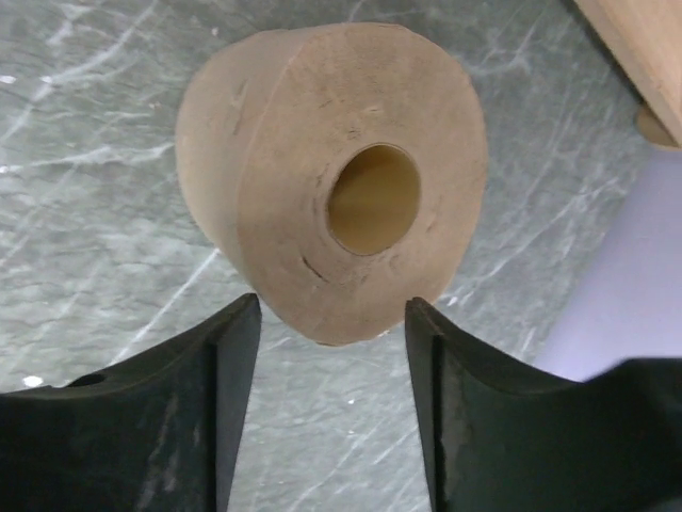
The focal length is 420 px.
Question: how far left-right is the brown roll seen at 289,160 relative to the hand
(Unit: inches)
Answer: 0.6 inches to the left

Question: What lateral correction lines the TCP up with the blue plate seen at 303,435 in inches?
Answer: No blue plate visible

